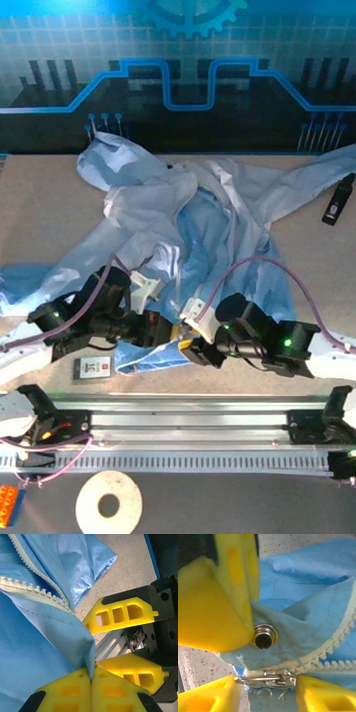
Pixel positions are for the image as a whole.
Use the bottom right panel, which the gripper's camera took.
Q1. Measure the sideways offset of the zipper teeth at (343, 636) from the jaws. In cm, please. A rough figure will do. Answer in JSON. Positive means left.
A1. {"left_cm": -3}

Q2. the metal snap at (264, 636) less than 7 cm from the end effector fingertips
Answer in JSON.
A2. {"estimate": true}

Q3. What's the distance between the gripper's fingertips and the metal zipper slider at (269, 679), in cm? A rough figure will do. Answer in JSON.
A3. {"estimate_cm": 1}

